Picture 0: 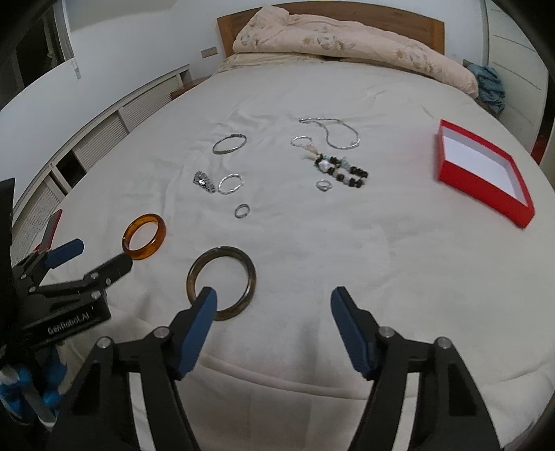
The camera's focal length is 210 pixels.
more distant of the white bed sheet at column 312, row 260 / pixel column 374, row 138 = pixel column 374, row 138
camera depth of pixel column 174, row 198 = 0.299 m
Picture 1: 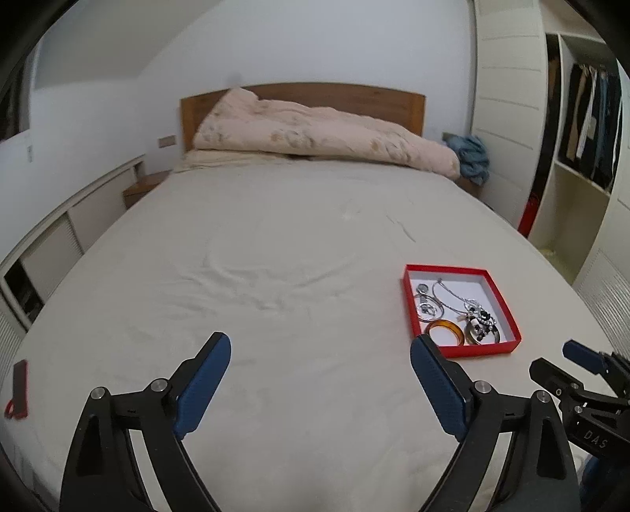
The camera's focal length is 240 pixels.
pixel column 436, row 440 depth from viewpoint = 0.240 m
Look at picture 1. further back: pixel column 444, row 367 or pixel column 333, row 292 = pixel column 333, row 292
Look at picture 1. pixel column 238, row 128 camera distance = 1.206 m
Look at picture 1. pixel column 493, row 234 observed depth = 0.718 m
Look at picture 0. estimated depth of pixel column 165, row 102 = 1.410 m
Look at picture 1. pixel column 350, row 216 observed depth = 0.738 m
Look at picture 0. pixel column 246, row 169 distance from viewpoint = 0.314 m
